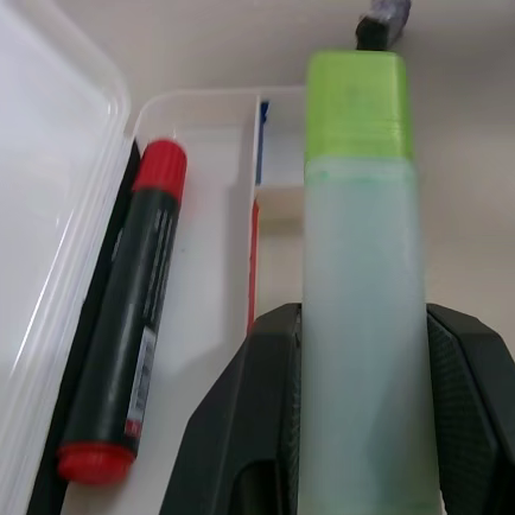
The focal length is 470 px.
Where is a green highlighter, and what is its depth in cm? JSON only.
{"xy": [368, 491], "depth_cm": 7.7}
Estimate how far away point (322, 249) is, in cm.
9.4
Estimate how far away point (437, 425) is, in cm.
8.1
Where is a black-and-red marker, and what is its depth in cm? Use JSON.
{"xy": [101, 438], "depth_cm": 10.7}
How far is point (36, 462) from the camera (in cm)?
10.0
